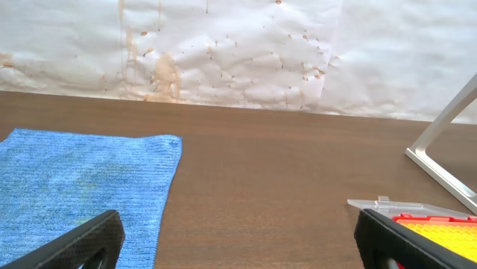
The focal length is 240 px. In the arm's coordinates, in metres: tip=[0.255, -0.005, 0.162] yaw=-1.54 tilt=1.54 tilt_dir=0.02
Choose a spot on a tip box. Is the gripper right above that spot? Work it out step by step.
Tip box: at (440, 224)
Going straight down, the gripper lands: below the image
Error right in the image ≈ 0.223 m
Error up in the image ≈ 0.122 m
Image right, in the arm's axes = (cos(yaw), sin(yaw)) = (cos(-1.54), sin(-1.54)) = (0.031, -1.000)
Image up, in the arm's axes = (-sin(yaw), cos(yaw)) = (1.000, 0.031)
Move = error right × image right + error up × image up = 0.223 × (0.031, -1.000) + 0.122 × (1.000, 0.031) = (0.129, -0.219) m
Target = tip + move = (0.255, -0.005) + (0.129, -0.219) = (0.384, -0.224) m
Length of the move = √(0.129² + (-0.219)²) = 0.254 m
Lined up (within 0.02 m)? 0.254 ≥ 0.02, so no
